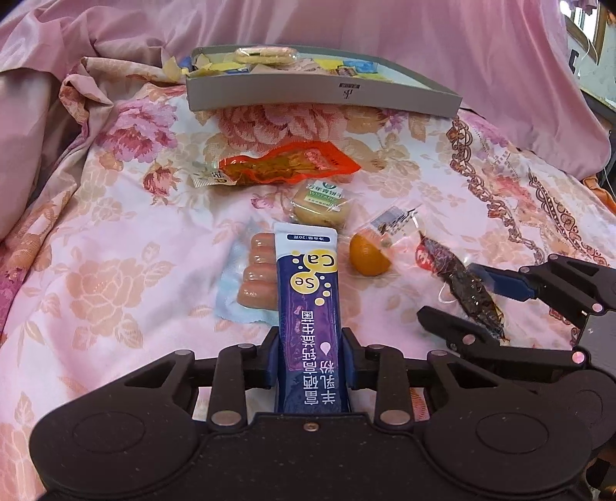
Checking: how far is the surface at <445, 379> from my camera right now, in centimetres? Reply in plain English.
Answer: The surface at <445, 379> has a depth from the camera of 7.5 cm.
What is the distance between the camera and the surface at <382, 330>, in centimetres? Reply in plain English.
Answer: The distance from the camera to the surface at <382, 330> comes out to 18.7 cm.
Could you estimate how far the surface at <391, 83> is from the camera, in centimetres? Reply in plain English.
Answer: The distance from the camera to the surface at <391, 83> comes out to 27.3 cm.
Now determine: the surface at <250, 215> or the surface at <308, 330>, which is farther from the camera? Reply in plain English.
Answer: Comparing the surface at <308, 330> and the surface at <250, 215>, the more distant object is the surface at <250, 215>.
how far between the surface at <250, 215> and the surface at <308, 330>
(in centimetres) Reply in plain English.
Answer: The estimated distance from the surface at <308, 330> to the surface at <250, 215> is 14.0 cm.
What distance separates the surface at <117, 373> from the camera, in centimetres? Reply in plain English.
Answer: The surface at <117, 373> has a depth from the camera of 13.5 cm.
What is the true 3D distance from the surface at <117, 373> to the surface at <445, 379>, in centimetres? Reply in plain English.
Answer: Measured in 3D, the distance from the surface at <117, 373> to the surface at <445, 379> is 17.0 cm.
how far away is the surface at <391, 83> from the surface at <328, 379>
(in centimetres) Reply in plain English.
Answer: The distance of the surface at <328, 379> from the surface at <391, 83> is about 31.2 cm.
